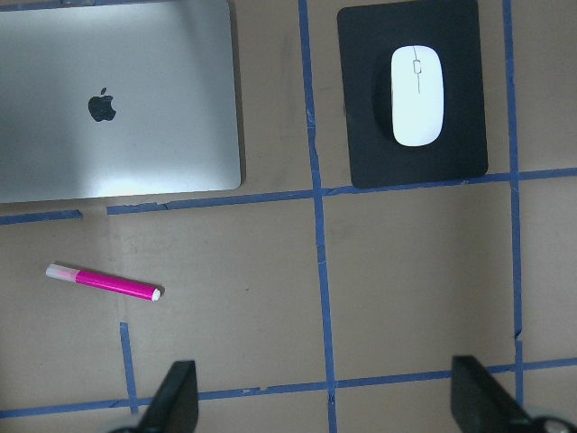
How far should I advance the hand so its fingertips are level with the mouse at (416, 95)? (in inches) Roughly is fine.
The axial distance from the jaws to the mouse at (416, 95) is 13 in.
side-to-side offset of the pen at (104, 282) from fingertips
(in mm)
For the fingers to line up with the pen at (104, 282), the hand should shift 232 mm left.
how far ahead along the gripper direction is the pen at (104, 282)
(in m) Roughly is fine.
In the gripper's forward direction, the gap from the tips to the pen at (104, 282) measures 0.33 m.
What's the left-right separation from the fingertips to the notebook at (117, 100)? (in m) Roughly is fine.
Lining my fingers up with the notebook at (117, 100) takes a sideways move of 0.21 m left.
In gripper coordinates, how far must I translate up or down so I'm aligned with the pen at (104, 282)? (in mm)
In the gripper's frame, the vertical correction needed to align with the pen at (104, 282) is 57 mm down.
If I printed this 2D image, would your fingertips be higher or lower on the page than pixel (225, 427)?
In the 2D image, the fingertips appear higher than pixel (225, 427).
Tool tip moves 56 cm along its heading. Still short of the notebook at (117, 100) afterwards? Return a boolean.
False
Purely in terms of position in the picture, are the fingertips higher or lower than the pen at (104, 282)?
In the picture, the fingertips appear lower than the pen at (104, 282).
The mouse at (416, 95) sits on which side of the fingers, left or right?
In the photo, the mouse at (416, 95) is found to the right of the gripper.
